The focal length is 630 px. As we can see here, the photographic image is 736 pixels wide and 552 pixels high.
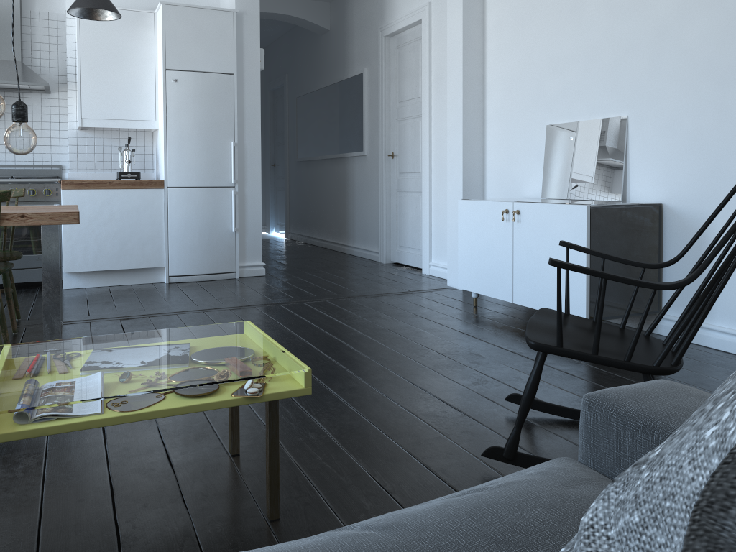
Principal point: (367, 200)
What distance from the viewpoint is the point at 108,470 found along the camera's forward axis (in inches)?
76.4

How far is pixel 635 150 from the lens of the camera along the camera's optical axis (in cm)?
367

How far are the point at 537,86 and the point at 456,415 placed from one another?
2.78 meters

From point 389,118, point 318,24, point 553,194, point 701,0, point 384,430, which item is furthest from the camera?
point 318,24

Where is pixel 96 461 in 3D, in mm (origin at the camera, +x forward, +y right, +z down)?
(1956, -838, 805)

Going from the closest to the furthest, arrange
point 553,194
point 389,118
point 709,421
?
point 709,421 < point 553,194 < point 389,118

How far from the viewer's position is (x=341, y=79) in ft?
24.8

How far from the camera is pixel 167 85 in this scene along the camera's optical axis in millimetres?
5337

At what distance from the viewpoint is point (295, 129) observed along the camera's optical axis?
9.13m

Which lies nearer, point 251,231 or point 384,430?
point 384,430

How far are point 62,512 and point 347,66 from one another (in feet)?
20.7

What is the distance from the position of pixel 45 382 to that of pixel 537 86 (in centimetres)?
547

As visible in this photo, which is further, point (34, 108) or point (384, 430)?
point (34, 108)

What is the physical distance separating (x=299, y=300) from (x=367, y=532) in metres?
3.70

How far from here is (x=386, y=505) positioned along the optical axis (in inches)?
66.1

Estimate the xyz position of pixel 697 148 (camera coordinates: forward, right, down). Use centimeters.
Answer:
(331, 172, -27)

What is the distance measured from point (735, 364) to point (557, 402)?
3.58ft

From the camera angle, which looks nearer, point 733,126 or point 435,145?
point 733,126

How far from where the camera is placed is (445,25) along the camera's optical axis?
549cm

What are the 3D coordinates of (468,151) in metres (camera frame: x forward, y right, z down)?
(4.96, 0.79, -0.39)

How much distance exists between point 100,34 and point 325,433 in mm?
4464

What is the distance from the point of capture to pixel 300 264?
6.59m

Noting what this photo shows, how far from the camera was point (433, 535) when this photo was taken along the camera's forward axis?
86 centimetres
